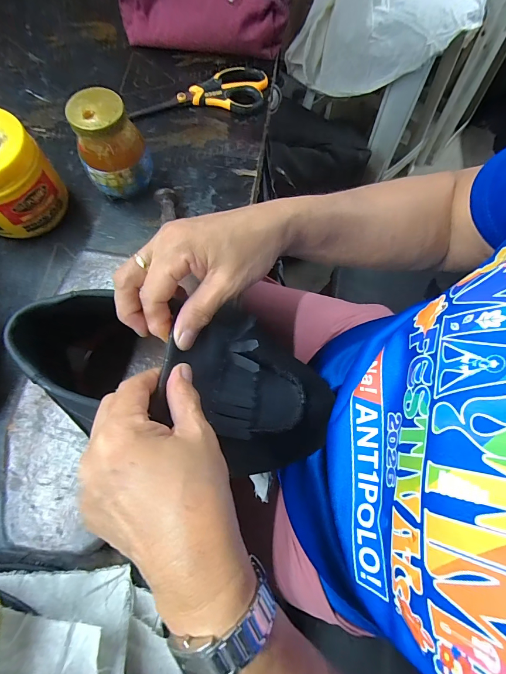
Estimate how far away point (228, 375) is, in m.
0.227
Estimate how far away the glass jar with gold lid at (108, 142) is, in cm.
35.5
